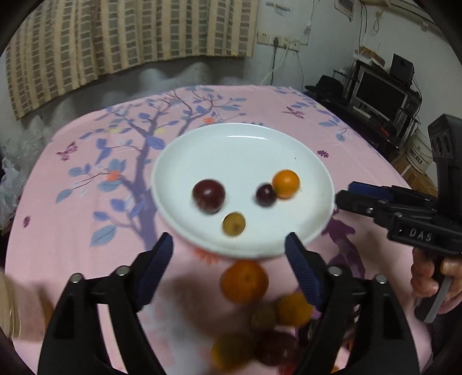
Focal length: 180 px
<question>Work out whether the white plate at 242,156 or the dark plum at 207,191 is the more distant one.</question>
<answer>Comparing the white plate at 242,156 with the dark plum at 207,191, the object at greater depth is the white plate.</answer>
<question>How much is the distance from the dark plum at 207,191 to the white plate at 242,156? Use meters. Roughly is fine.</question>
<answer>A string stretched from the dark plum at 207,191 to the white plate at 242,156 would measure 0.13 m.</answer>
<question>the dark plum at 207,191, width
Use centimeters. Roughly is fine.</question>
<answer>The dark plum at 207,191 measures 4 cm across.</answer>
